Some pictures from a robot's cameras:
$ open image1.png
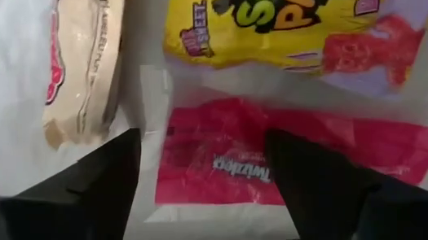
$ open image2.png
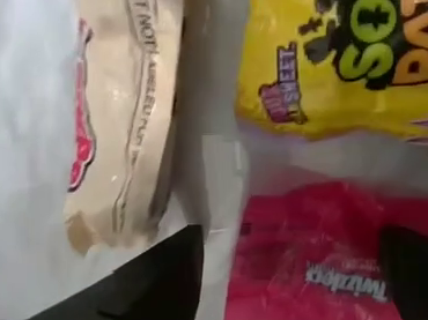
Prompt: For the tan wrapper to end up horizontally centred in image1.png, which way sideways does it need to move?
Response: right

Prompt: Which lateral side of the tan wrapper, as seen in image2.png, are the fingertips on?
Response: right

